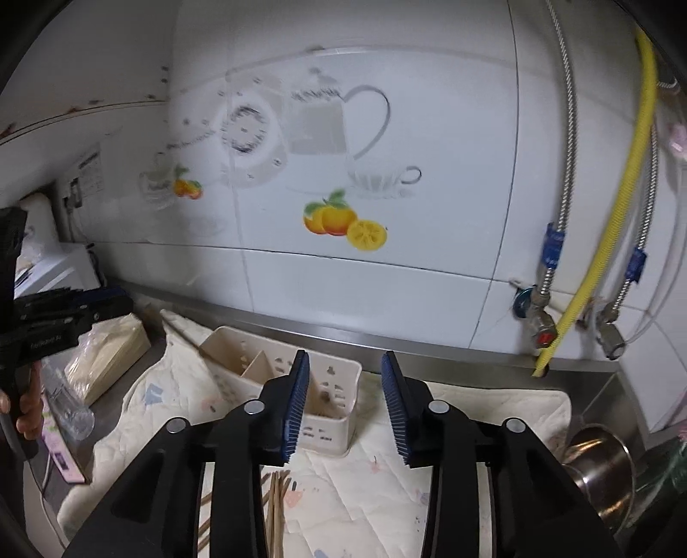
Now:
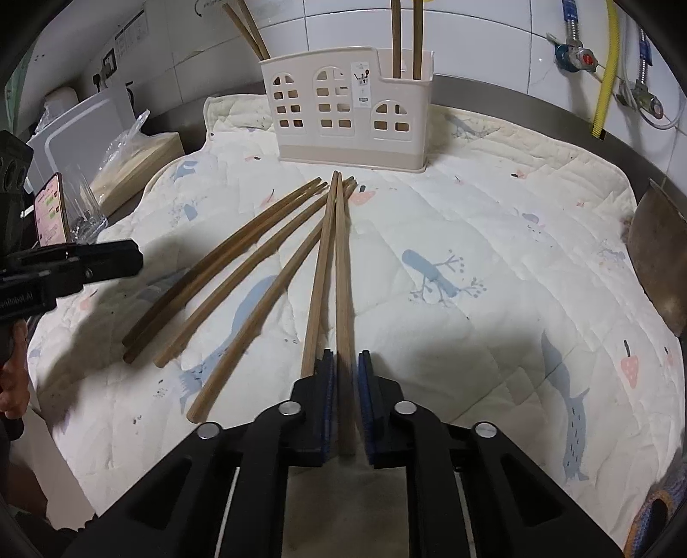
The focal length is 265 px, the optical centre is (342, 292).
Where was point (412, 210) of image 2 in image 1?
[327, 513]
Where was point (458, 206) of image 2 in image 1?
[364, 503]
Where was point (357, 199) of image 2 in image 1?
[289, 500]
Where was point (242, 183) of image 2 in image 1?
hidden
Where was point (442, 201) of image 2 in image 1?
[353, 499]
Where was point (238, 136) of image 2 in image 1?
[193, 359]
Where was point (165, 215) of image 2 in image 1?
hidden
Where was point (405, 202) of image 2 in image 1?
[324, 503]
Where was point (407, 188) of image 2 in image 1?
[328, 484]
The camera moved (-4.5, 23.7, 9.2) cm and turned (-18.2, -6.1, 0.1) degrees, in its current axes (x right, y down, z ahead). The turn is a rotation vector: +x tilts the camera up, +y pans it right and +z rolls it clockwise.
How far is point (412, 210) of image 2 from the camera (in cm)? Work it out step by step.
Match in image 1: (327, 513)
Lens distortion: too large to triangulate
Estimated depth ≈ 20.2 cm
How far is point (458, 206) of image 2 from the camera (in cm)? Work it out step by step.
Match in image 1: (364, 503)
Lens distortion: too large to triangulate
Estimated depth ≈ 20.6 cm
